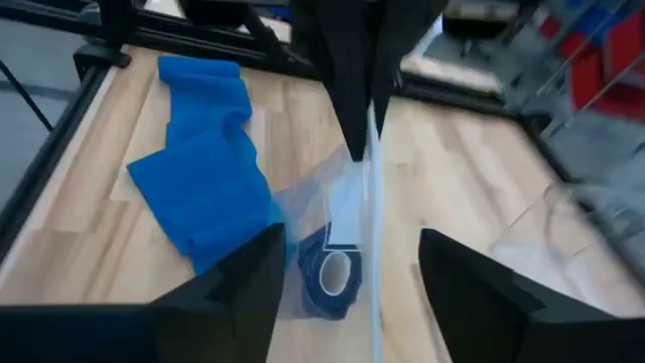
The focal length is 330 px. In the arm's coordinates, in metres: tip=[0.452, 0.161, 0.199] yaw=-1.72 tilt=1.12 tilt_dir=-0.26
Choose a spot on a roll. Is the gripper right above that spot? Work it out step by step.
Roll: pixel (330, 266)
Going straight down, the gripper lands: below the image
Gap right in the image ≈ 0.006 m
Gap up in the image ≈ 0.021 m
Image right, in the arm's axes = (cos(yaw), sin(yaw)) = (cos(-1.72), sin(-1.72)) = (-0.149, -0.989)
Image up, in the arm's axes = (-sin(yaw), cos(yaw)) = (0.989, -0.149)
Move = gap right × image right + gap up × image up = 0.006 × (-0.149, -0.989) + 0.021 × (0.989, -0.149) = (0.020, -0.009) m
Goal = tip + move = (0.452, 0.161) + (0.020, -0.009) = (0.472, 0.152) m
Length of the move = √(0.020² + (-0.009)²) = 0.022 m
Lined up (within 0.02 m)? 0.022 ≥ 0.02, so no
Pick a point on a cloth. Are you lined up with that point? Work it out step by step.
Cloth: pixel (200, 182)
Going straight down, the gripper lands: below the image
Gap right in the image ≈ -0.100 m
Gap up in the image ≈ 0.169 m
Image right, in the arm's axes = (cos(yaw), sin(yaw)) = (cos(-1.72), sin(-1.72)) = (-0.149, -0.989)
Image up, in the arm's axes = (-sin(yaw), cos(yaw)) = (0.989, -0.149)
Move = gap right × image right + gap up × image up = -0.100 × (-0.149, -0.989) + 0.169 × (0.989, -0.149) = (0.182, 0.074) m
Goal = tip + move = (0.452, 0.161) + (0.182, 0.074) = (0.634, 0.235) m
Length of the move = √(0.182² + 0.074²) = 0.196 m
Lined up (within 0.02 m)? 0.196 ≥ 0.02, so no
